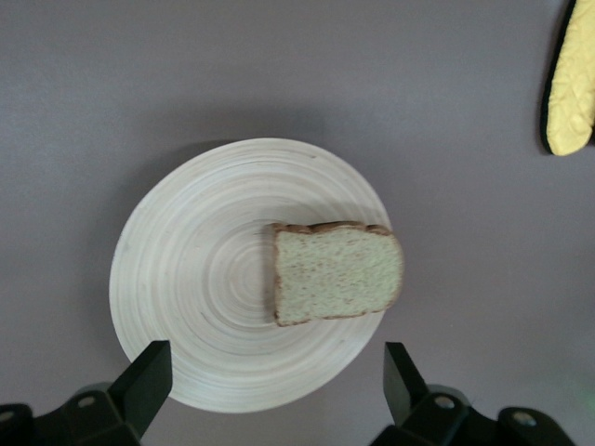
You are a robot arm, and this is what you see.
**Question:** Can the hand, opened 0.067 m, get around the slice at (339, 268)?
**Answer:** no

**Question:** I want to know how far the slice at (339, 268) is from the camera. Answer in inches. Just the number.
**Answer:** 15.6

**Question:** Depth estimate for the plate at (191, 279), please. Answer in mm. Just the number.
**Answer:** 367

